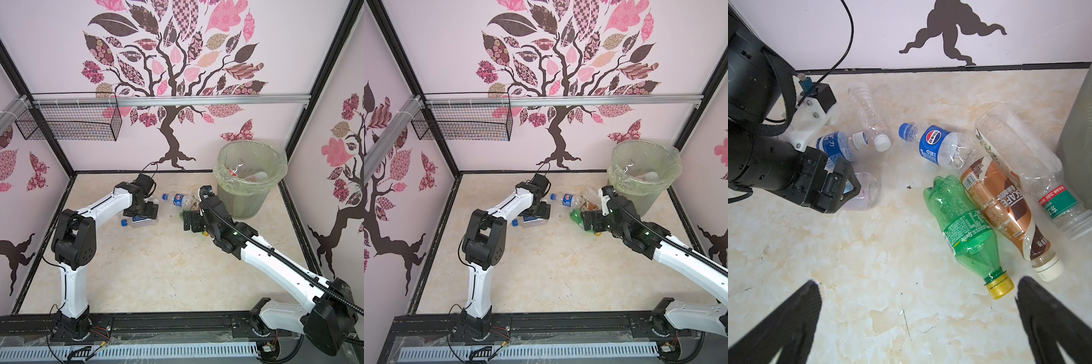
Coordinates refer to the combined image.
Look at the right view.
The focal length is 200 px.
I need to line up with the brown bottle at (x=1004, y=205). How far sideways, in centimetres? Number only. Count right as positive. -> 11.5
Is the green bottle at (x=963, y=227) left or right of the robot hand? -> right
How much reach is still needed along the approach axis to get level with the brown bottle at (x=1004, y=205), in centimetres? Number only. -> 15.5
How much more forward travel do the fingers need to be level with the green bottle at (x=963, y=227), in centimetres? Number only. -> 14.0
